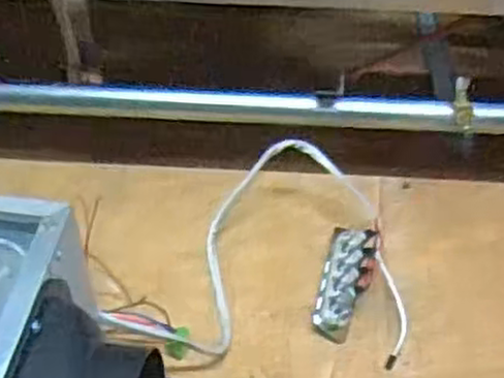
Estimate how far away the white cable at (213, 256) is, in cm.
71.2
